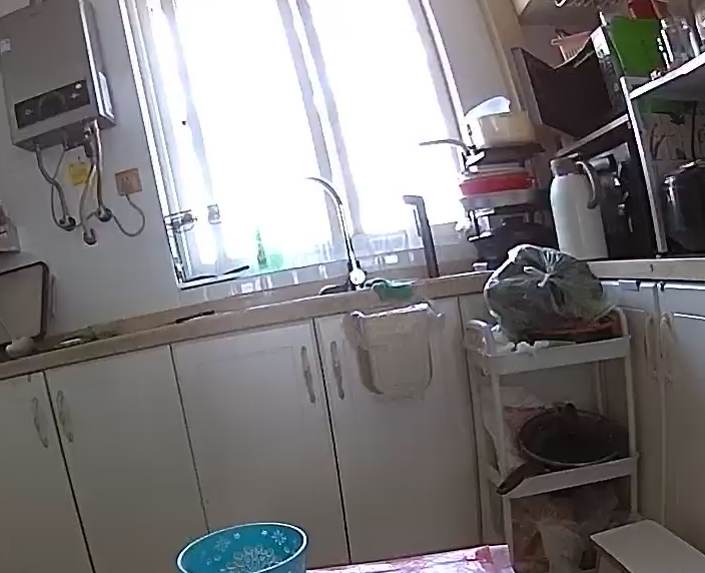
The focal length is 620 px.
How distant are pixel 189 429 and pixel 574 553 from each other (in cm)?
101.8

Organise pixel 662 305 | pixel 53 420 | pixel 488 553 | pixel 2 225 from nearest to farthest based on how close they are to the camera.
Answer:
pixel 488 553 < pixel 662 305 < pixel 53 420 < pixel 2 225

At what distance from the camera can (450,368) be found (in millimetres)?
1553

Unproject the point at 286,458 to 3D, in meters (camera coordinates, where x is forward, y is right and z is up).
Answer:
(1.540, -0.166, -0.441)

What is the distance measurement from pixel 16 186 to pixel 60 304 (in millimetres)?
490

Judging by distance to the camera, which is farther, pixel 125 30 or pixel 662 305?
pixel 125 30

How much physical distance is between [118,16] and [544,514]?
7.091 ft

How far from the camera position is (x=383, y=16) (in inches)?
86.45

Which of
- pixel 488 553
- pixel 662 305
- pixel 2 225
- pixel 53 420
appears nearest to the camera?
pixel 488 553

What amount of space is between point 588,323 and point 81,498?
1.393 m

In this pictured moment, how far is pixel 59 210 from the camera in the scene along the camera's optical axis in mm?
2041

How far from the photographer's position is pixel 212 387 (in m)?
1.536

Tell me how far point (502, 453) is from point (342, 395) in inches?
17.16

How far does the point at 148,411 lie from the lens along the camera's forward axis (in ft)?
5.010

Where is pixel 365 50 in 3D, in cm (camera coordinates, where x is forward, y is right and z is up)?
(218.6, 8.5, 88.0)

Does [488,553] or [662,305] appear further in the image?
[662,305]

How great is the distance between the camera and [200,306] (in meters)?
2.053

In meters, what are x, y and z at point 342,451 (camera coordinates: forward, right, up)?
(1.544, -0.020, -0.419)

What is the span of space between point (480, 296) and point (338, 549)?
0.767 m

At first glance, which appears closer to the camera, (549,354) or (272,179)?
(549,354)

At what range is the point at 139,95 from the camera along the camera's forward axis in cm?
208.2

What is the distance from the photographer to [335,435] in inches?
60.79

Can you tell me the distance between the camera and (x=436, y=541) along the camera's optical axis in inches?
61.39
